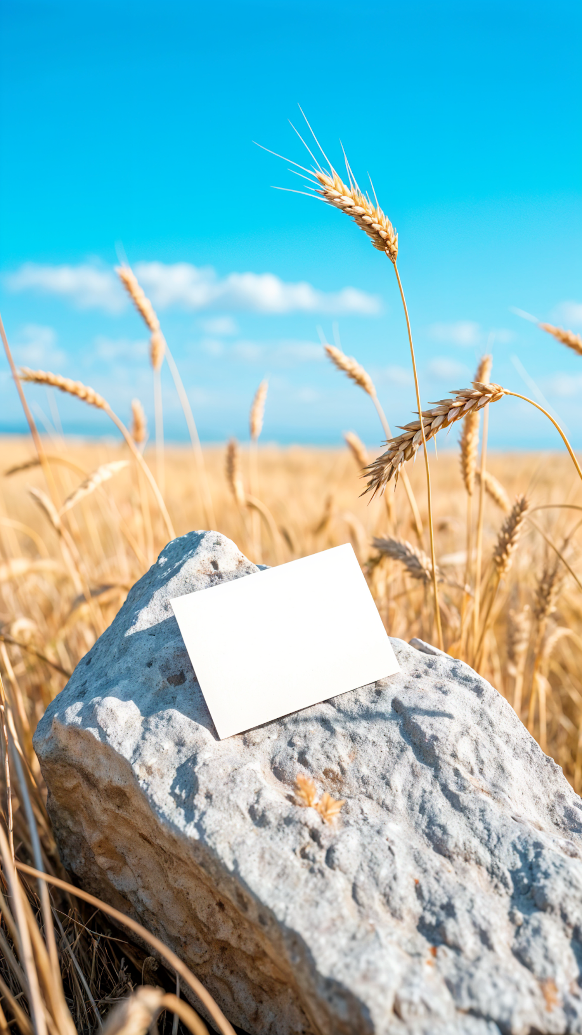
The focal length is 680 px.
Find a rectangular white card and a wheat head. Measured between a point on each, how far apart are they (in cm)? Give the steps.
Rectangular white card: pixel (283, 640), depth: about 32.1 cm
Wheat head: pixel (431, 429), depth: about 29.9 cm
Offset across the image: about 11.7 cm
Depth offset = 32.1 - 29.9 = 2.2 cm
Total distance = sqrt(offset across the image^2 + depth offset^2) = sqrt(11.7^2 + 2.2^2) = 11.9 cm
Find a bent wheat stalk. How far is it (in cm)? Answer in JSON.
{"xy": [371, 391], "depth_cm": 44.4}
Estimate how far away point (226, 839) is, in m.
0.26
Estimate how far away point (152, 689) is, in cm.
31.7
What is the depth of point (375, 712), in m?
0.32
